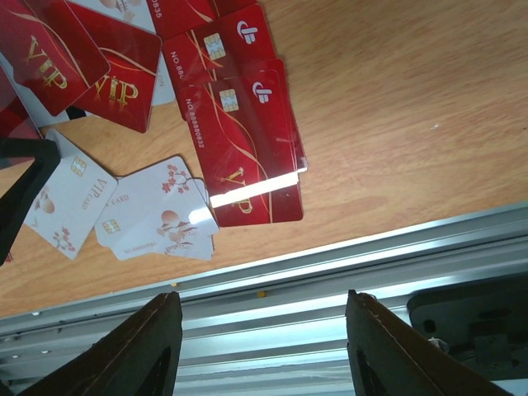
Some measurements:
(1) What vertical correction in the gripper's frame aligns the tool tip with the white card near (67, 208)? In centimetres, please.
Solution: 3.3 down
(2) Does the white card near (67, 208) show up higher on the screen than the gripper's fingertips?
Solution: yes
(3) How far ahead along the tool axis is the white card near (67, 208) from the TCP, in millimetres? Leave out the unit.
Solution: 125
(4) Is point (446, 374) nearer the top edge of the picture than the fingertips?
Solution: no
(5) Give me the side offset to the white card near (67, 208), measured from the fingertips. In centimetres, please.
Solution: 13.7 to the left
